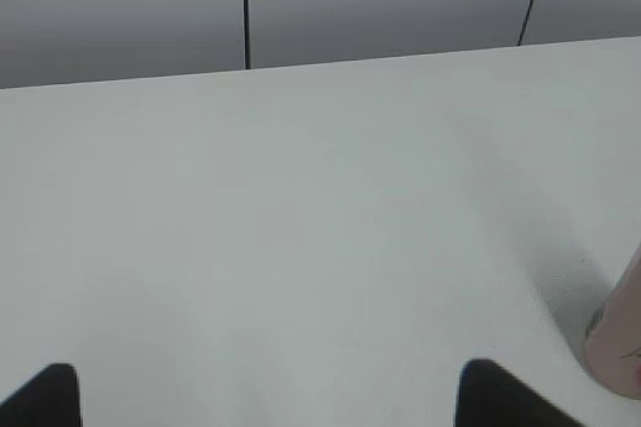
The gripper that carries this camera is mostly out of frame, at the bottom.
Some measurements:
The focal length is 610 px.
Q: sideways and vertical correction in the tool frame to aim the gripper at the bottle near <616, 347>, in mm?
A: right by 228; down by 138
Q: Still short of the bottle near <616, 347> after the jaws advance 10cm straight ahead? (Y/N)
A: Y.
